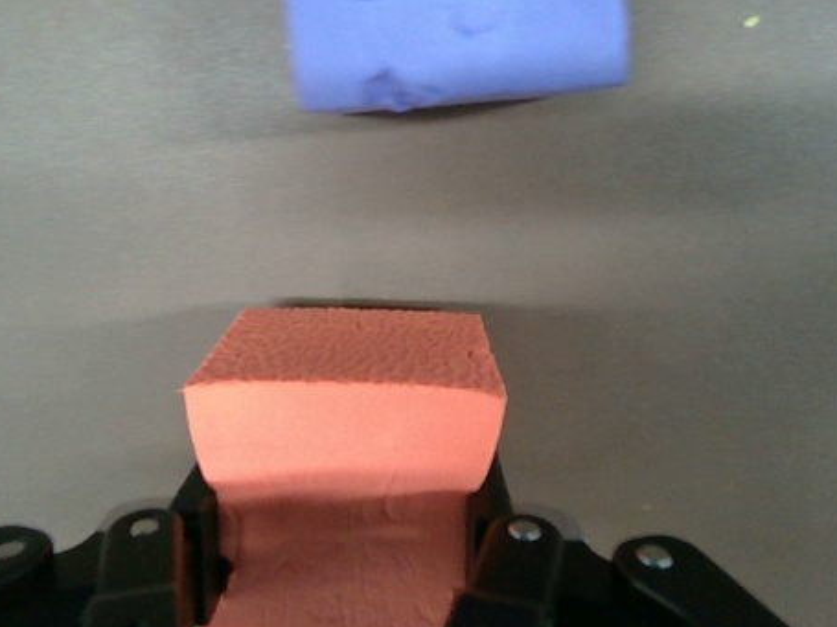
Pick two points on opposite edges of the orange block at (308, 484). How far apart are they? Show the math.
Actual size: about 5.0 cm
Edge pixels: (212, 484), (479, 484)
Apparent size = 479 - 212 = 267 px
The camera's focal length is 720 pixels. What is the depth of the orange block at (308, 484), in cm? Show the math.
Distance from the camera = focal length * actual size / apparent size = 720 * 5.0 / 267 = 13.5 cm
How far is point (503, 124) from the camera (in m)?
0.190
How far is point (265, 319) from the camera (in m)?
0.169
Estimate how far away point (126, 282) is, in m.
0.199
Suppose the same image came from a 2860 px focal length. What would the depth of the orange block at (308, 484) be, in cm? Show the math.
Distance from the camera = focal length * actual size / apparent size = 2860 * 5.0 / 267 = 53.6 cm
